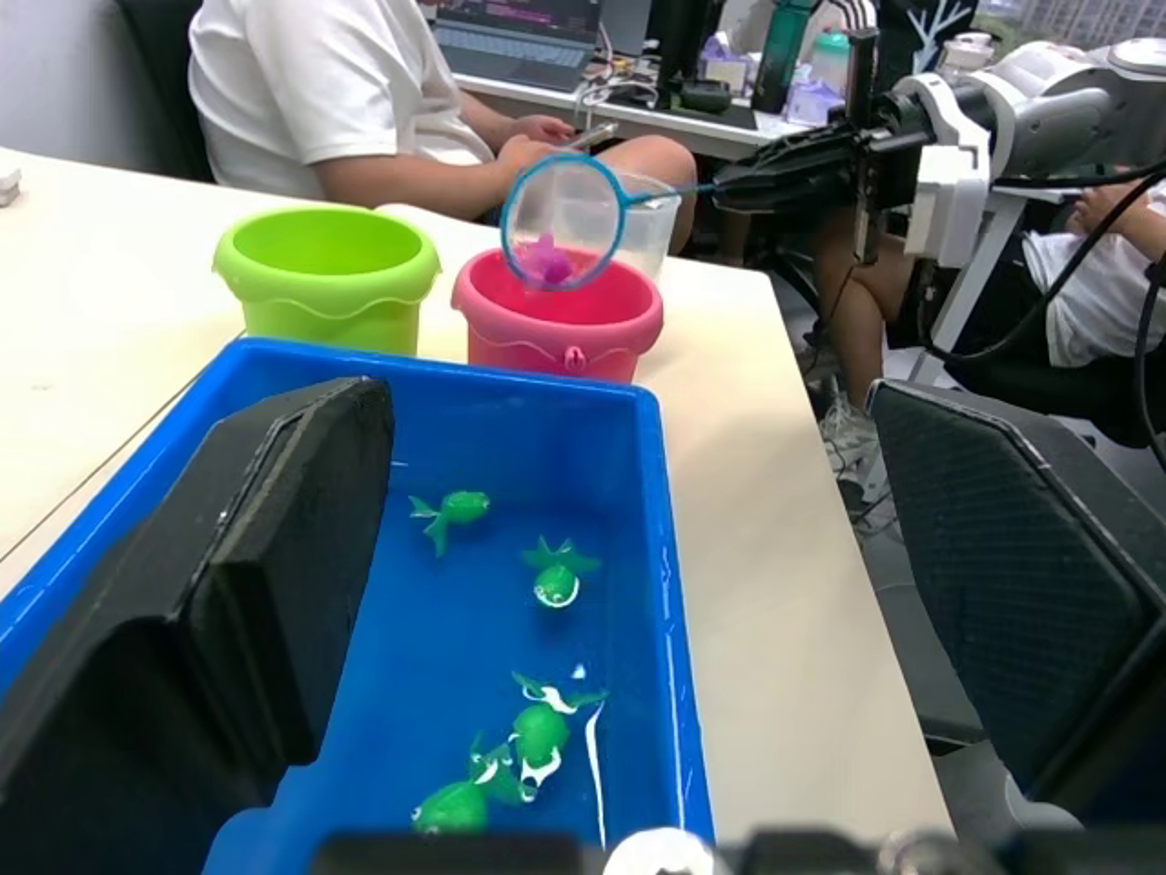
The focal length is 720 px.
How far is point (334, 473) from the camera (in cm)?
7.3
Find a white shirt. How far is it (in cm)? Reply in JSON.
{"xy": [348, 86], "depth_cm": 78.8}
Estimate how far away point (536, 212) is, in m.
0.383
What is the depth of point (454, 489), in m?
0.339
